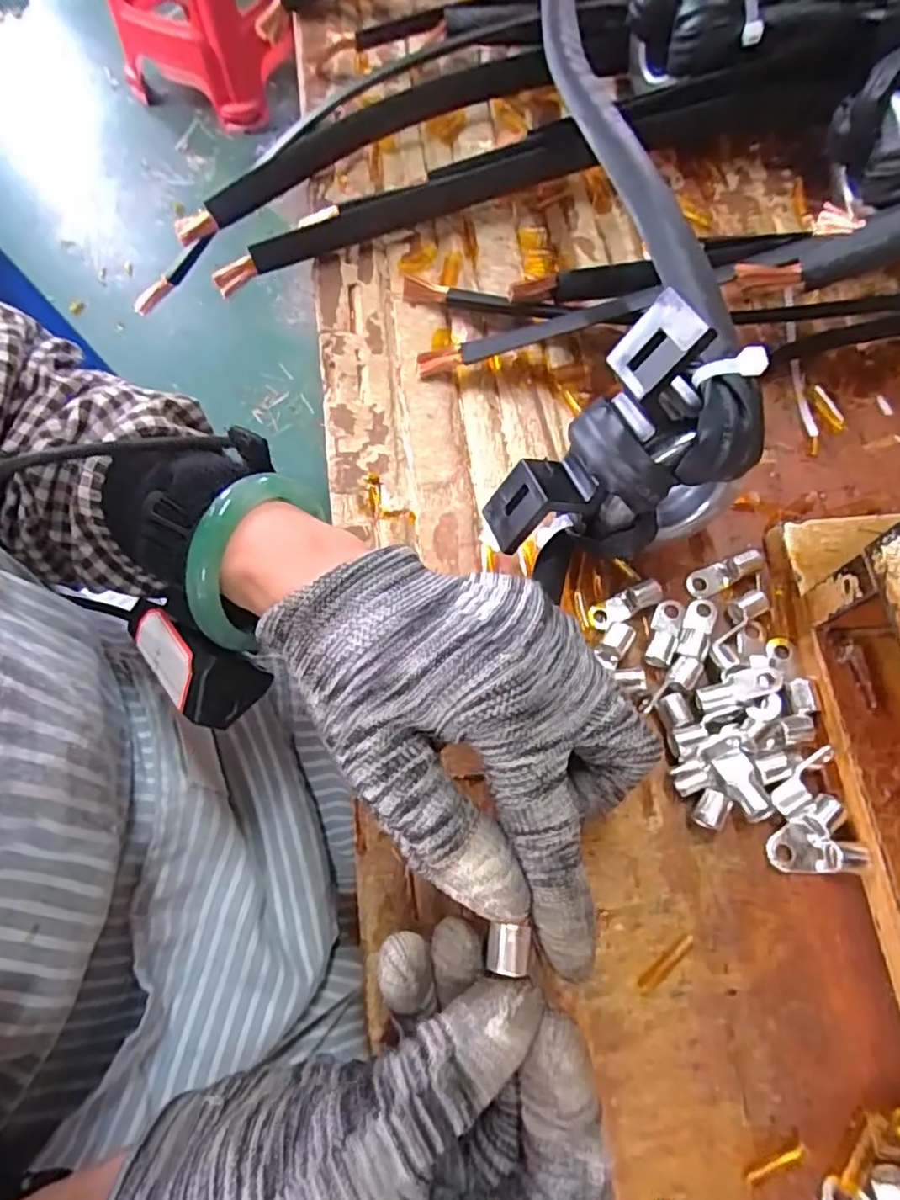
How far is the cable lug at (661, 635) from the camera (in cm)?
25.2
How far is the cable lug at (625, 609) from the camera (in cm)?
26.0
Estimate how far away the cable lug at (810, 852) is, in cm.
22.3
